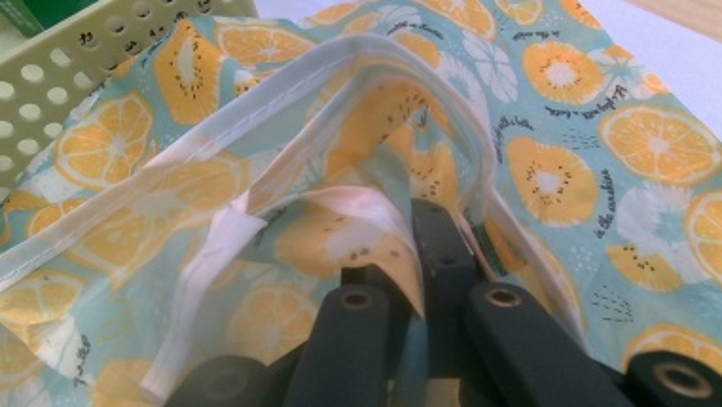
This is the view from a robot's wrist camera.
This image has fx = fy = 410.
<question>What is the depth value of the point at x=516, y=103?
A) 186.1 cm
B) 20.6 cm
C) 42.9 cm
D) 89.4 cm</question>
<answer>B)</answer>
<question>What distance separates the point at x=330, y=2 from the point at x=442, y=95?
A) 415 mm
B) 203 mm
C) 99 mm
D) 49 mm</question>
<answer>B)</answer>
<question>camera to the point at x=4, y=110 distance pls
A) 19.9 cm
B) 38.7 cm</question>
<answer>A)</answer>
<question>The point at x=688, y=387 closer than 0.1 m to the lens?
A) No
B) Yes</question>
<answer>B)</answer>
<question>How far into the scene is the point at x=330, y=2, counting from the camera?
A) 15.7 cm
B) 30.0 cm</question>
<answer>B)</answer>
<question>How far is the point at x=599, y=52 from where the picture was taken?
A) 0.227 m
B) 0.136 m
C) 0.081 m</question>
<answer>A)</answer>
